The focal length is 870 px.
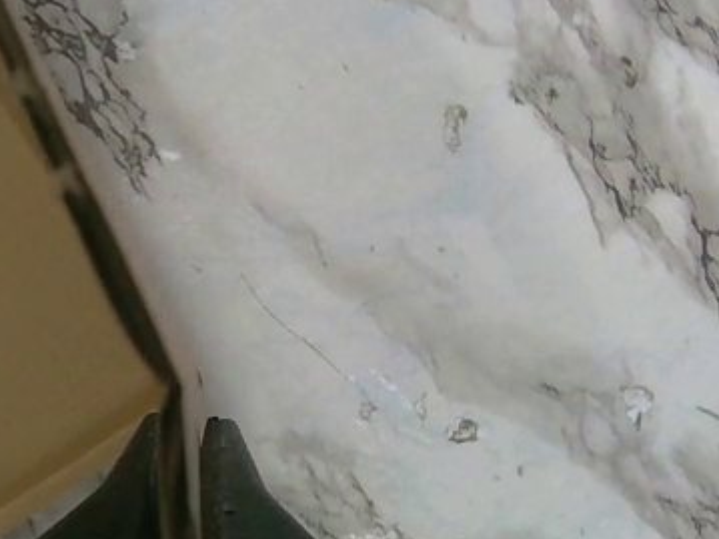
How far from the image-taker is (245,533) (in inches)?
3.49

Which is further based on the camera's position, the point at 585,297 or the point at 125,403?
the point at 585,297

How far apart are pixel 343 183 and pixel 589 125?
6.7 cm

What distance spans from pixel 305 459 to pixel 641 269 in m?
0.101

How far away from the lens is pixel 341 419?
22.3 centimetres

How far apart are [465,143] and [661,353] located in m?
0.075

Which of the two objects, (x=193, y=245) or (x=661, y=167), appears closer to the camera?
(x=193, y=245)

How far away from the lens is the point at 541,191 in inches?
9.35

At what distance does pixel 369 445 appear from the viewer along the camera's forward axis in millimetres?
223

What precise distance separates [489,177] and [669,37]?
0.202 ft

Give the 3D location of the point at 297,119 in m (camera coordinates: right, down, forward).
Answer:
(-0.017, -0.039, 0.230)

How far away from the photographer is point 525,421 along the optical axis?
23.0 centimetres

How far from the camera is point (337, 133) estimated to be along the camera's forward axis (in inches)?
9.10

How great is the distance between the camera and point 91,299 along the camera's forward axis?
0.704 feet

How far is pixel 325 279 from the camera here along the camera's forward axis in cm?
22.6

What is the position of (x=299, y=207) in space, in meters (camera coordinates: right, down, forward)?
(-0.016, -0.016, 0.228)

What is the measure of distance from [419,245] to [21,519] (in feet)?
0.403

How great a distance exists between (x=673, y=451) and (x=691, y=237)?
5.6 cm

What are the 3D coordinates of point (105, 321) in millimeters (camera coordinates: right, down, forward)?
(-65, 13, 215)

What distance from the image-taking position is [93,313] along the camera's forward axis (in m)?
0.214

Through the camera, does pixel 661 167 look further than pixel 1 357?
Yes
